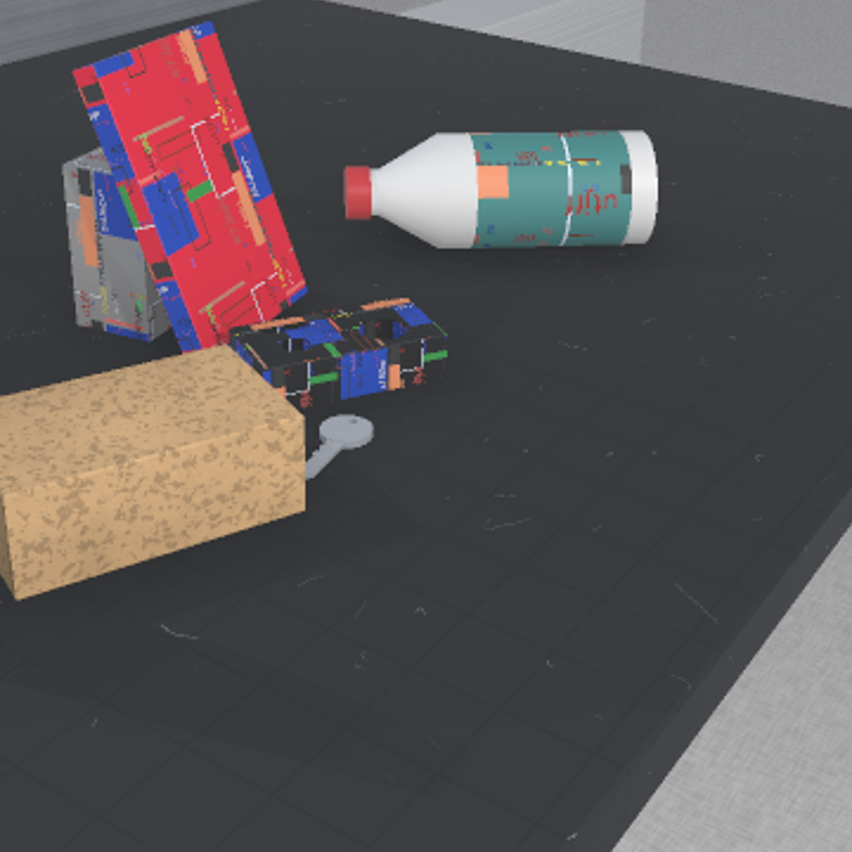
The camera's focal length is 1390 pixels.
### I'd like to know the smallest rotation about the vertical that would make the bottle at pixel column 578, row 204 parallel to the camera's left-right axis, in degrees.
8 deg

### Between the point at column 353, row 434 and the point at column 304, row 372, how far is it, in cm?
4.0 centimeters

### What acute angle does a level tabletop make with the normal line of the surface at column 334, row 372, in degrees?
0 deg

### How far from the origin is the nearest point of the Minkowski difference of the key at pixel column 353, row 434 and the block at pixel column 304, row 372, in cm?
1.8 centimeters

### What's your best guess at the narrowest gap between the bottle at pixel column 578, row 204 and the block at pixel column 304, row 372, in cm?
9.4 centimeters

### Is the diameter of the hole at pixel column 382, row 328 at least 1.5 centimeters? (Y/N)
Y

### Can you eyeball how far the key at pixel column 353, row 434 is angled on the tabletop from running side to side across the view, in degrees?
75 deg

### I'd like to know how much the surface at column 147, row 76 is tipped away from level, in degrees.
69 deg

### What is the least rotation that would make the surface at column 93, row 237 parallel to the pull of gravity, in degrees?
0 deg

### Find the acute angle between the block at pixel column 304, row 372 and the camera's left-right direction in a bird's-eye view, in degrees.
26 deg

